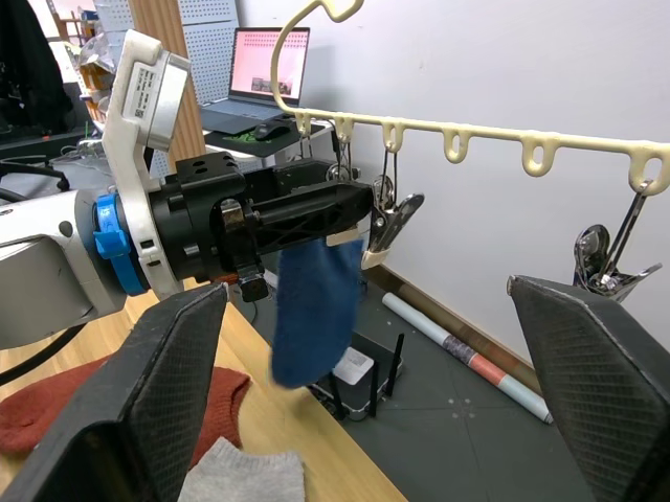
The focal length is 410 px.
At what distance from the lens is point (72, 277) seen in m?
0.17

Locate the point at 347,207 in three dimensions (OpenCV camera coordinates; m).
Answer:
(0.006, -0.019, 0.193)

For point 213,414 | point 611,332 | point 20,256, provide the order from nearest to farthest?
1. point 611,332
2. point 20,256
3. point 213,414

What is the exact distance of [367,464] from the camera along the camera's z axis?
300mm

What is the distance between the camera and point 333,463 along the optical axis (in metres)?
0.30

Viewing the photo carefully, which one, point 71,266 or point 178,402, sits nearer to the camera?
point 178,402

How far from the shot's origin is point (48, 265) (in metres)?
0.16

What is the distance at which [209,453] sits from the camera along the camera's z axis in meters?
0.30

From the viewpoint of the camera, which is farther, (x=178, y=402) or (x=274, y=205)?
(x=274, y=205)

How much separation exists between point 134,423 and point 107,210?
136mm

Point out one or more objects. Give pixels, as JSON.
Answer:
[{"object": "blue sock", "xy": [315, 307]}]

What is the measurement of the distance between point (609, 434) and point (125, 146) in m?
0.17

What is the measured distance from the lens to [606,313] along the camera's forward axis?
0.07 m

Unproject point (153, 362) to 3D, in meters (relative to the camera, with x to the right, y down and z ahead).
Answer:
(-0.029, 0.018, 0.066)

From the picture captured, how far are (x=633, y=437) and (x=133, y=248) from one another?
175 millimetres

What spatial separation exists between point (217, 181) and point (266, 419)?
0.753 feet

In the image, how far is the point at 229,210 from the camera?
17.4 cm

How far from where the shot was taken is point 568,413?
81 mm
